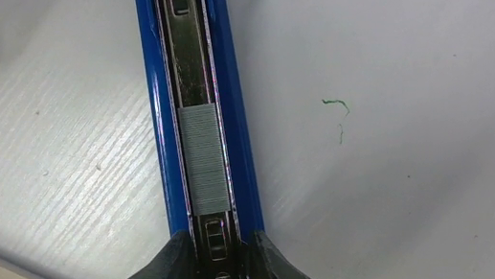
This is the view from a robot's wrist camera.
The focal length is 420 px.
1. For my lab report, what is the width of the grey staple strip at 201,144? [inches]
0.5
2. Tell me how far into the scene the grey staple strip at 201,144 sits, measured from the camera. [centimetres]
13.8
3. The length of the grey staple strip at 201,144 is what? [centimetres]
3.6
